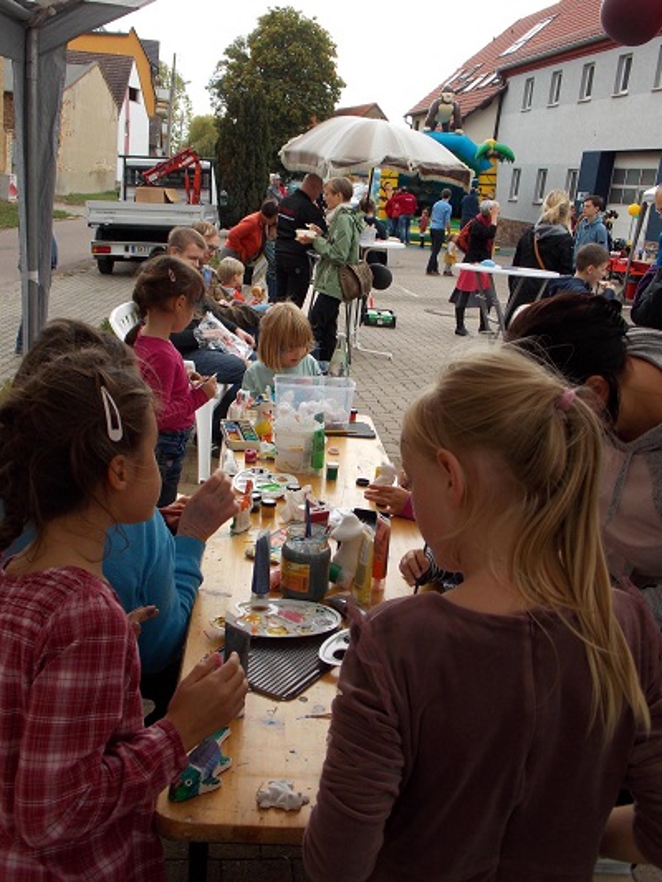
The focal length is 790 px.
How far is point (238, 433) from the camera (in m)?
3.62
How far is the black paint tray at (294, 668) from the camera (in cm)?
191.3
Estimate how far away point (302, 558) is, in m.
2.21
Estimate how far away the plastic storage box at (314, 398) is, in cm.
389.3
